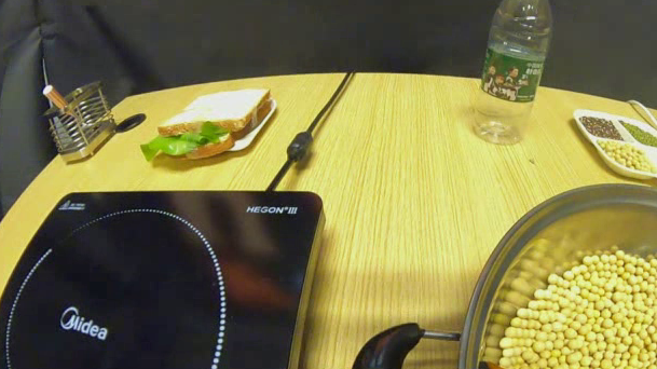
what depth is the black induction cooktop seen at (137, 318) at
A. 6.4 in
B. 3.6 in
A.
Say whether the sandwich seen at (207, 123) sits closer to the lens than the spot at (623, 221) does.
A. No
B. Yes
A.
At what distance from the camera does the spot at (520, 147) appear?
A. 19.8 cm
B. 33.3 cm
B.
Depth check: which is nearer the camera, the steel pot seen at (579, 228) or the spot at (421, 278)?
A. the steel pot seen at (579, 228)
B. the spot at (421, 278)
A.
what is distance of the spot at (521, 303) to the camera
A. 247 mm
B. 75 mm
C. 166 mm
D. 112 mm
C.
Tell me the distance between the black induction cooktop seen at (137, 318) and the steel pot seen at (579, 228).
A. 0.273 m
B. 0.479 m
A.
